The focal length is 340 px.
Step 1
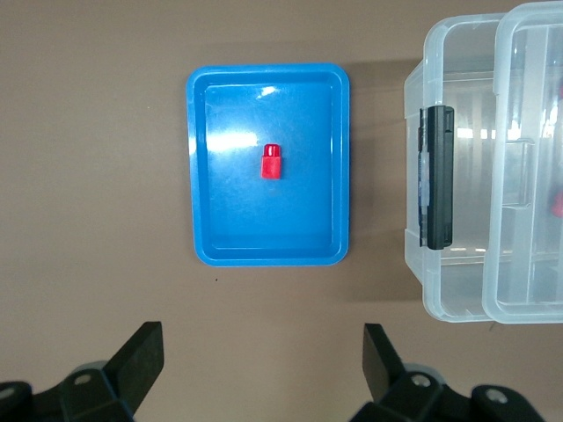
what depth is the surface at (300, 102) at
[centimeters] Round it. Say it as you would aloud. Fifty-seven centimetres
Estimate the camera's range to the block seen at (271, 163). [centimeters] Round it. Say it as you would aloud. Fifty-six centimetres
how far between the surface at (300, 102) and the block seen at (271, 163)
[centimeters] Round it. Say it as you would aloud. Twelve centimetres
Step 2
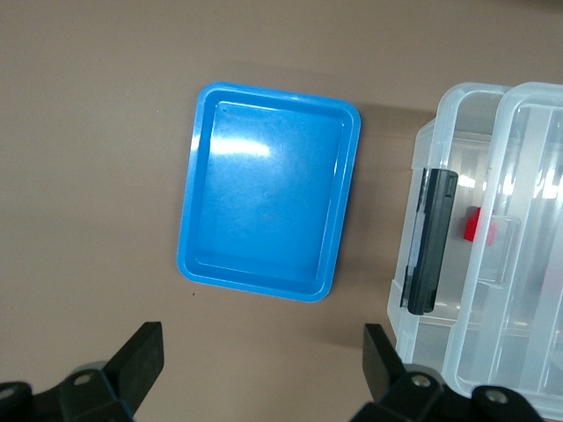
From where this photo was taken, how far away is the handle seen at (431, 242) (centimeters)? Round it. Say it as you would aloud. Forty-one centimetres
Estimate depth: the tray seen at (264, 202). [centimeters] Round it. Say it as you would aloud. Fifty-eight centimetres
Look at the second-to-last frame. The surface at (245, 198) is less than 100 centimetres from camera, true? Yes
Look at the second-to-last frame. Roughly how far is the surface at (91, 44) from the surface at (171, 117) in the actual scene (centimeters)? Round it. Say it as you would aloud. Eighteen centimetres
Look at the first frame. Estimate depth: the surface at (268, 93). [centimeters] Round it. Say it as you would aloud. Fifty-seven centimetres
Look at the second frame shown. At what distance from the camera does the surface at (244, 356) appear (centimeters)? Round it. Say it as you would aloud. Sixty-two centimetres
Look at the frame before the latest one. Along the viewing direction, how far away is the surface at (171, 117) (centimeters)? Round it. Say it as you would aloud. Fifty-eight centimetres
